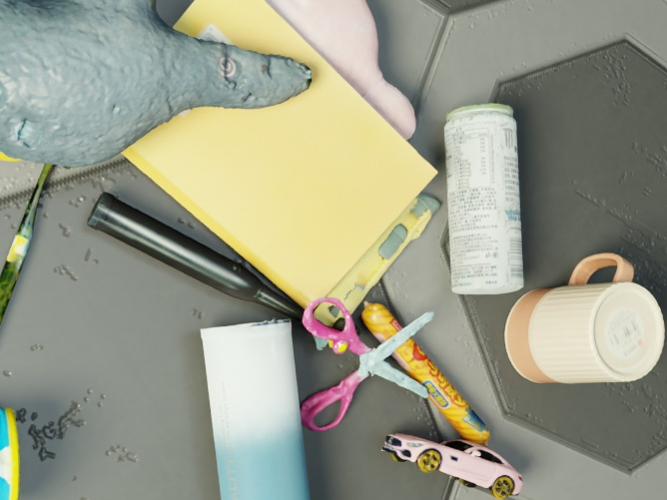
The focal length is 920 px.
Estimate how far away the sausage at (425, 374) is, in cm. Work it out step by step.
Edge pixels: (366, 304), (485, 444)
Real size parallel to the image plane ≈ 14.7 cm
Size in the image = √((485 − 366)² + (444 − 304)²) = 184 px
Distance = focal length × real size ÷ size in the image = 920 × 14.7 ÷ 184 = 73.5 cm
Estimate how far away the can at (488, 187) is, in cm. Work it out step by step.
Edge pixels: (479, 104), (487, 295)
Real size parallel to the image plane ≈ 15.4 cm
Size in the image = √((487 − 479)² + (295 − 104)²) = 191 px
Distance = focal length × real size ÷ size in the image = 920 × 15.4 ÷ 191 = 74.2 cm
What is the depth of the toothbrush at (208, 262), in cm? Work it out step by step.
Edge pixels: (94, 207), (303, 312)
Real size parallel to the image plane ≈ 16.8 cm
Size in the image = √((303 − 94)² + (312 − 207)²) = 234 px
Distance = focal length × real size ÷ size in the image = 920 × 16.8 ÷ 234 = 66.1 cm
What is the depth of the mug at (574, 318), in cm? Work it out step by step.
Edge pixels: (506, 321), (664, 321)
Real size parallel to the image plane ≈ 13.1 cm
Size in the image = 664 − 506 = 158 px
Distance = focal length × real size ÷ size in the image = 920 × 13.1 ÷ 158 = 76.3 cm
